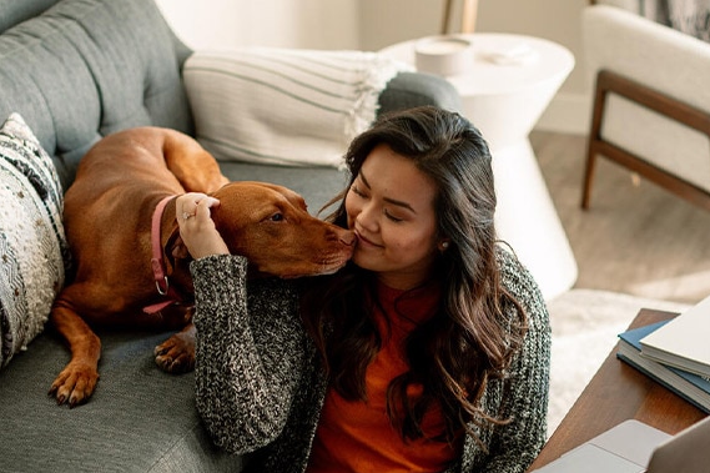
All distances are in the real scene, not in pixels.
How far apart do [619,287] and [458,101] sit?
2.59ft

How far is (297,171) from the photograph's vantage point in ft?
8.36

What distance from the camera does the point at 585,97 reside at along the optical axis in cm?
416

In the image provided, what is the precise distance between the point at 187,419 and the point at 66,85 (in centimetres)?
93

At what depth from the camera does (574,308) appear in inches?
114

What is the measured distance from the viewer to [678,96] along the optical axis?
299 cm

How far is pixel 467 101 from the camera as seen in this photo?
275 cm

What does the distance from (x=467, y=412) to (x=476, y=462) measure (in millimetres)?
99

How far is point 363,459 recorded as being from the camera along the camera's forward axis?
1583 millimetres

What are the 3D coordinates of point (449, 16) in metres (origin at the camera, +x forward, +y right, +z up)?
(3.88, 0.34, 0.79)

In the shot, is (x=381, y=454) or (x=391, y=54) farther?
(x=391, y=54)

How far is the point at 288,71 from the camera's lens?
2615mm

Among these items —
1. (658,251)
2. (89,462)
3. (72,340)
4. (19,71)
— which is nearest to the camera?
(89,462)

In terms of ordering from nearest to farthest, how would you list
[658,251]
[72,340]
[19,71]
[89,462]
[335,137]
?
1. [89,462]
2. [72,340]
3. [19,71]
4. [335,137]
5. [658,251]

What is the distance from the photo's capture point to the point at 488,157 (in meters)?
1.57

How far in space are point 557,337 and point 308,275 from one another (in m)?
1.33

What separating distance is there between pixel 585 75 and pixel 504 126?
1454 mm

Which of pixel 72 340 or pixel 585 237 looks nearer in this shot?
pixel 72 340

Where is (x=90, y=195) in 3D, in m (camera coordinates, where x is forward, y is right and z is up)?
(2.04, -0.51, 0.08)

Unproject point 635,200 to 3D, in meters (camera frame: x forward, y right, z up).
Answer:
(3.54, 0.92, 0.12)

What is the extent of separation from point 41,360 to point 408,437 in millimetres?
663

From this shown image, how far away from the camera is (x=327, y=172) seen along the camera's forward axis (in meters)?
2.53

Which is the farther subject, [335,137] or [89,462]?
[335,137]
